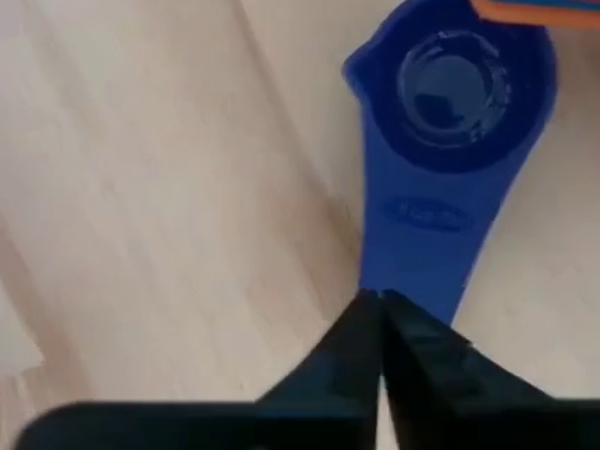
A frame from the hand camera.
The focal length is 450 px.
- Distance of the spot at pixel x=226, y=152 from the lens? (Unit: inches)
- 6.3 inches
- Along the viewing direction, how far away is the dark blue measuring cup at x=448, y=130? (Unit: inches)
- 5.1 inches
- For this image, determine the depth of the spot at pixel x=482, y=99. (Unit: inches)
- 5.0 inches
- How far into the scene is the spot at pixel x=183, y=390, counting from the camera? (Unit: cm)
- 18.0 centimetres
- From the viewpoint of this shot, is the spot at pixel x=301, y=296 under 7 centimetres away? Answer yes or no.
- no
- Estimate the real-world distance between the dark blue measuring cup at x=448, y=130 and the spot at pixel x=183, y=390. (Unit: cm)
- 13.8 centimetres
